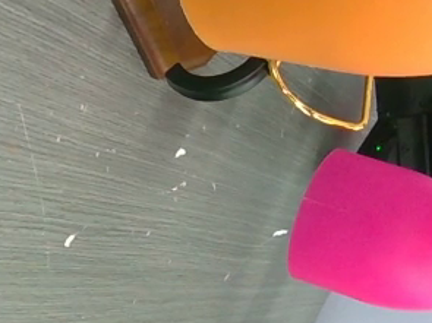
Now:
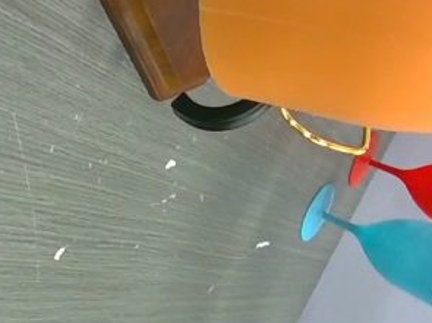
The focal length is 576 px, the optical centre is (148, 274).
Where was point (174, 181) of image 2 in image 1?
[185, 170]
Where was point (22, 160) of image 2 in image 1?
[29, 149]
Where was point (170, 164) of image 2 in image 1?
[180, 152]
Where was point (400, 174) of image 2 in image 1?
hidden
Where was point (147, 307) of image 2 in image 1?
[161, 294]
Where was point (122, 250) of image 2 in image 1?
[133, 237]
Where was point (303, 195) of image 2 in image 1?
hidden
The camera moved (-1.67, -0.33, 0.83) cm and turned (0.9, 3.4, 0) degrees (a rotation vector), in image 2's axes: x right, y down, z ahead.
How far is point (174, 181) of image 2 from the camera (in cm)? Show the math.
Same point in image 1: (185, 170)
Lens distortion: small
Without the rotation = (185, 170) rotated by (-0.9, -3.4, 0) degrees = (151, 180)
Shift in x = 151 − 174 = -23 px
Pixels from centre = 151 − 148 = 3 px
Depth = (focal length × move right − pixels from centre × move ahead) ÷ shift = (576 × (-1.67) − 3 × 0.83) ÷ (-23) = (-961.92 − 2.49) ÷ (-23) = -964.41 ÷ (-23) = 41.9 cm
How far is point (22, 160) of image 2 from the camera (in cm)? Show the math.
Same point in image 1: (29, 149)
Lens distortion: small
Without the rotation = (29, 149) rotated by (-0.9, -3.4, 0) degrees = (-7, 157)
Shift in x = -7 − 22 = -29 px
Pixels from centre = -7 − 148 = -155 px
Depth = (focal length × move right − pixels from centre × move ahead) ÷ shift = (576 × (-1.67) − (-155) × 0.83) ÷ (-29) = (-961.92 − (-128.65)) ÷ (-29) = -833.27 ÷ (-29) = 28.7 cm
